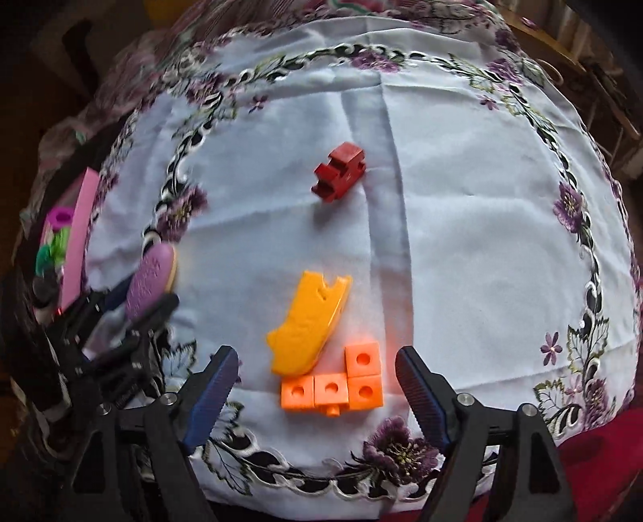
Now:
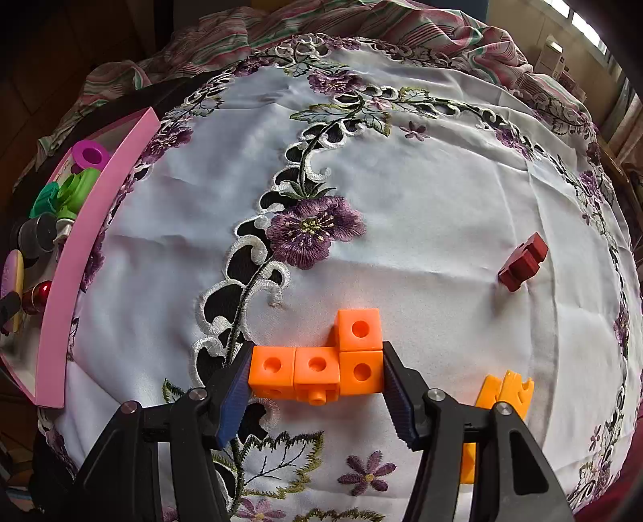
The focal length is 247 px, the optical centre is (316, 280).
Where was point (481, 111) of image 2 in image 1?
[333, 50]
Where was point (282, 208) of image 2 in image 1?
[165, 208]
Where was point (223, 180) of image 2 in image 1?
[138, 203]
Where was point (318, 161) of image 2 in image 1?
[185, 166]
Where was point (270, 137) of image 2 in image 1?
[160, 160]
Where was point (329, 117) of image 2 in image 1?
[196, 124]
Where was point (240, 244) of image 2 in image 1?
[146, 241]
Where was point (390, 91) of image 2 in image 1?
[247, 74]
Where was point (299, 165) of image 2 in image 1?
[172, 175]
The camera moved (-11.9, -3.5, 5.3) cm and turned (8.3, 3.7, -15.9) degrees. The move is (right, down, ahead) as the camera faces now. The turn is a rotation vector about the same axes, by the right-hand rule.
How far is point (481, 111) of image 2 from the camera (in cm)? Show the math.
In image 1: (333, 50)
Lens distortion: too large to triangulate
Depth ≈ 19.7 cm
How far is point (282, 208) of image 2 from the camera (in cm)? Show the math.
In image 1: (165, 208)
Lens distortion: too large to triangulate
Depth ≈ 15.6 cm
